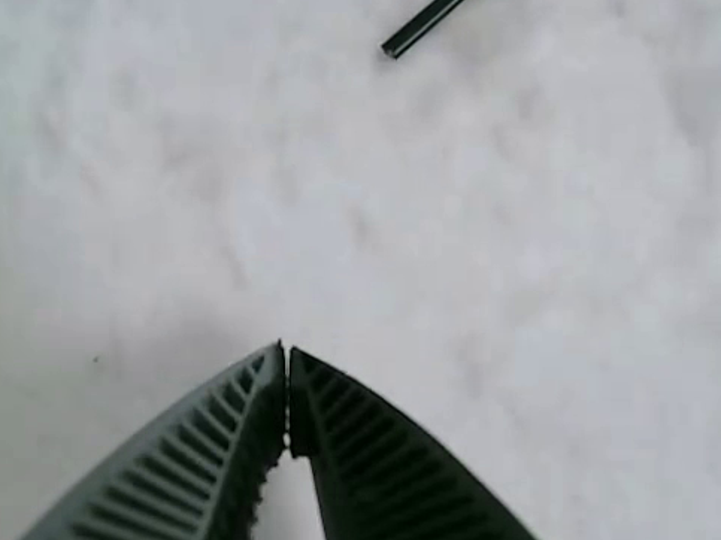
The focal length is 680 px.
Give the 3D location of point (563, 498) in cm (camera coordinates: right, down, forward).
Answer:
(3.5, 4.0, 12.5)

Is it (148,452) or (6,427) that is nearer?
(148,452)

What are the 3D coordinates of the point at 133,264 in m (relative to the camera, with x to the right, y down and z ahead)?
(-0.042, -0.001, 0.125)

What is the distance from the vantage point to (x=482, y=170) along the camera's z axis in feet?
0.417

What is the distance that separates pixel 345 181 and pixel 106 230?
4.6 centimetres

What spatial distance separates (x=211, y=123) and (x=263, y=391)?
0.170 ft

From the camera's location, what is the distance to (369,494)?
3.71 inches

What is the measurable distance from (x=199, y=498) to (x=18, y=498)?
2.04 inches

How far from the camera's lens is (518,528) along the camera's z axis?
8.9cm

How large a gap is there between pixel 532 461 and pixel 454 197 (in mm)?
49

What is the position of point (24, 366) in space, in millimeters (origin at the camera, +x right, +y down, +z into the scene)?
(-62, 18, 123)

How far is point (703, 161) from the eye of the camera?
12.8cm

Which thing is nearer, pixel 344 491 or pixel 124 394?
pixel 344 491

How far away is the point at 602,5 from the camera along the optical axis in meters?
0.129

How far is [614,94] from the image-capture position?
12.8 centimetres

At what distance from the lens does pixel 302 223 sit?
12.5 cm

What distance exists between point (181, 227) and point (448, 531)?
0.071m

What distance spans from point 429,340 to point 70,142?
0.078 metres

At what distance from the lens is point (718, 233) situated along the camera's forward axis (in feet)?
0.420

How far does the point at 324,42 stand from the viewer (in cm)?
12.8
